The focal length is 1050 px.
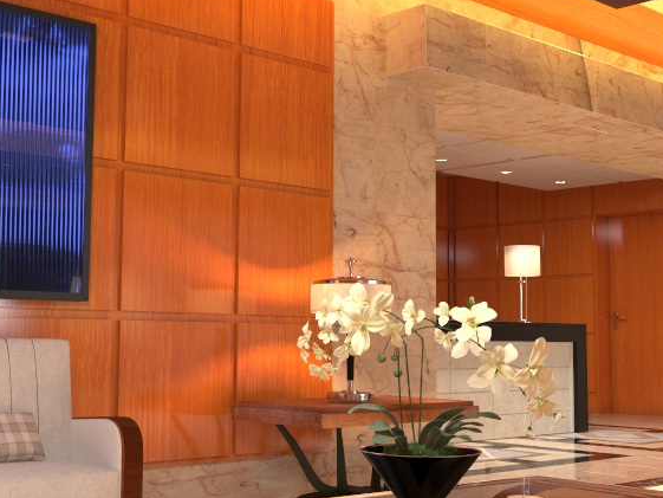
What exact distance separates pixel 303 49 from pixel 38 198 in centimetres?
215

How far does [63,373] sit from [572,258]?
10.8 meters

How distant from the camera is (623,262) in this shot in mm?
14535

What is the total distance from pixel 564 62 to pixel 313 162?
255 cm

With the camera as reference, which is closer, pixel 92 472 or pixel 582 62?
pixel 92 472

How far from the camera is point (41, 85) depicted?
17.0ft

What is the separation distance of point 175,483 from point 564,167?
760 cm

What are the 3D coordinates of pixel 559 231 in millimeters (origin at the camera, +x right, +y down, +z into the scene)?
(3190, -251, 14871)

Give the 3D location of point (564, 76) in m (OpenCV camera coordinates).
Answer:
(1.76, -1.31, 8.02)

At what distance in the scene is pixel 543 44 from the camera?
784 centimetres

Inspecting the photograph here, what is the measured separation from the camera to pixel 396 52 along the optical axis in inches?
279

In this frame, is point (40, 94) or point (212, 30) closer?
point (40, 94)

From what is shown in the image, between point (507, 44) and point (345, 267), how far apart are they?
2113mm

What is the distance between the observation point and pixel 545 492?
325 cm

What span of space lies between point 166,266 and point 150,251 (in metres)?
0.13

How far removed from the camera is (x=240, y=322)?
6091mm

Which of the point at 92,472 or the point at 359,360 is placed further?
the point at 359,360

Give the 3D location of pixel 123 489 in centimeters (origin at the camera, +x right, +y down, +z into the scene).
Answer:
(-92, 106, 458)

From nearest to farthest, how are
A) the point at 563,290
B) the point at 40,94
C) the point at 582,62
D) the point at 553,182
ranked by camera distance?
the point at 40,94 < the point at 582,62 < the point at 553,182 < the point at 563,290

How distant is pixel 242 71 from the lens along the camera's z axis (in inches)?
244

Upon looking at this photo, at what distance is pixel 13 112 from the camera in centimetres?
506

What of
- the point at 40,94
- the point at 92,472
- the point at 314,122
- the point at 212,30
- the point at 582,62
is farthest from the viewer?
the point at 582,62

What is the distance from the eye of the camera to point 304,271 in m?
6.44
